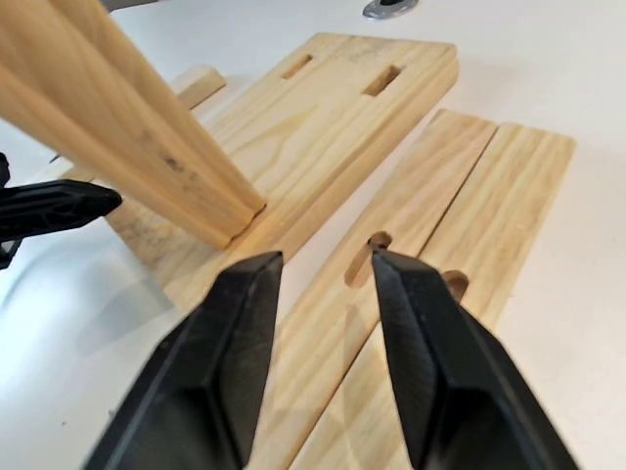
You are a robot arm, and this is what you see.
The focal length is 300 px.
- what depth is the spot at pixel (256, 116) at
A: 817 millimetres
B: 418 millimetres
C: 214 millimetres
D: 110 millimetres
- C
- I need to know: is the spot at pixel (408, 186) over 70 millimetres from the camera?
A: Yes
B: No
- A
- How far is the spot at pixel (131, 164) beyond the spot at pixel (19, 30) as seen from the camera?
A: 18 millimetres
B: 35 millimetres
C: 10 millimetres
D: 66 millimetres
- B
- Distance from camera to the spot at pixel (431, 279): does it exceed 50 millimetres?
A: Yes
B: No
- A
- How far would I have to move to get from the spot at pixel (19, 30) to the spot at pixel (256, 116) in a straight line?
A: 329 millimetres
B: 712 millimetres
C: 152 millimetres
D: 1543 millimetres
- C
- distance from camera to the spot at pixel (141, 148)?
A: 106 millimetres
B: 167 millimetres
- A
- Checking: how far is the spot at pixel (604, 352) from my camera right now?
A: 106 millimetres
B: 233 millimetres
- A
